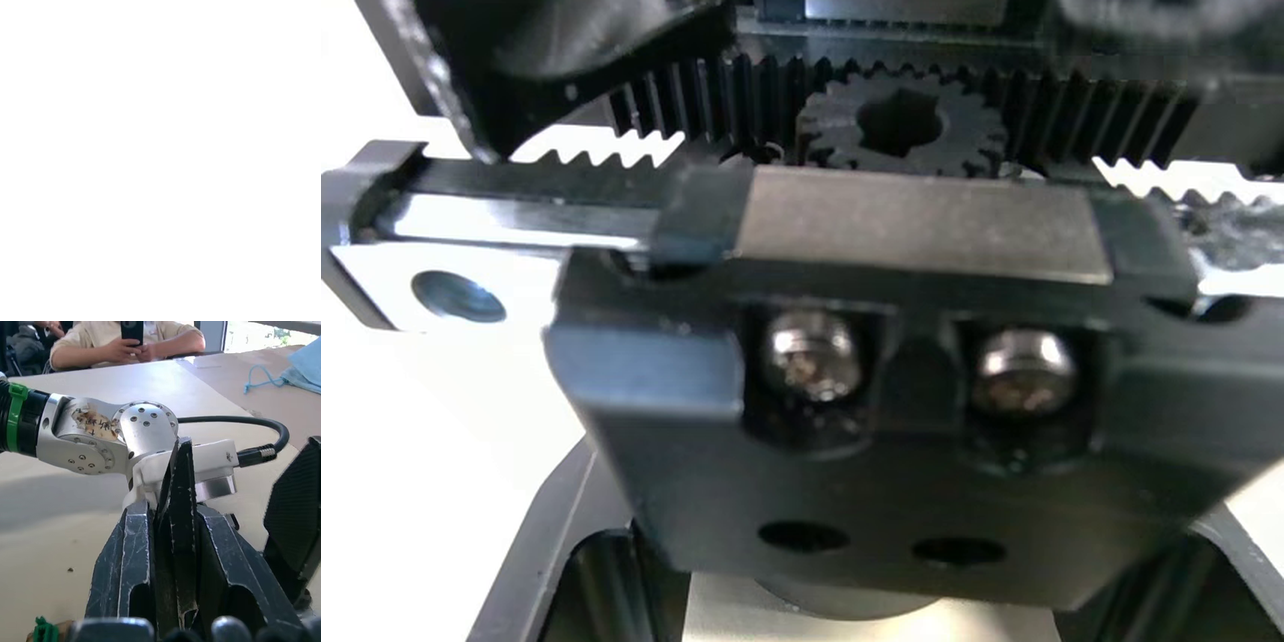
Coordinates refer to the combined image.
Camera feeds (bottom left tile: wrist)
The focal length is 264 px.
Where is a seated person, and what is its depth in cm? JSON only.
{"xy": [96, 353], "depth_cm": 92.1}
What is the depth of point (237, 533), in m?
0.073
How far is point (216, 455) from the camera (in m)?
0.141
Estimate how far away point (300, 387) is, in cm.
46.9
